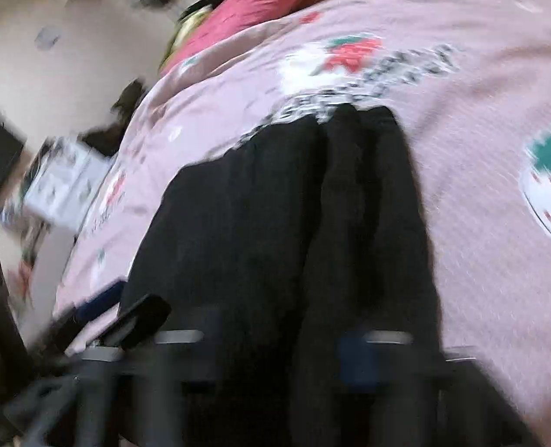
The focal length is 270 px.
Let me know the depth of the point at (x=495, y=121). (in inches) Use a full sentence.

Measured from the camera, the point at (x=495, y=121) is 4.6 inches away.

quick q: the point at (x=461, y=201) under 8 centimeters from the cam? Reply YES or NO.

NO

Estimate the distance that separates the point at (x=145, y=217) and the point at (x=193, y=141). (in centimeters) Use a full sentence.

The real-world distance between the point at (x=145, y=217) and the point at (x=193, y=141) is approximately 13.7 centimeters.

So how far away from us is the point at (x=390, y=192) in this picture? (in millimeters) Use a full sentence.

Measured from the camera, the point at (x=390, y=192) is 136 millimeters away.

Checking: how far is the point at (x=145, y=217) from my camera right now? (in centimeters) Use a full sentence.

In this image, the depth of the point at (x=145, y=217) is roughly 36.1 centimeters.

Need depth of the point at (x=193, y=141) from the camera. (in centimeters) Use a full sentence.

From the viewpoint of this photo, the point at (x=193, y=141) is 38.9 centimeters away.

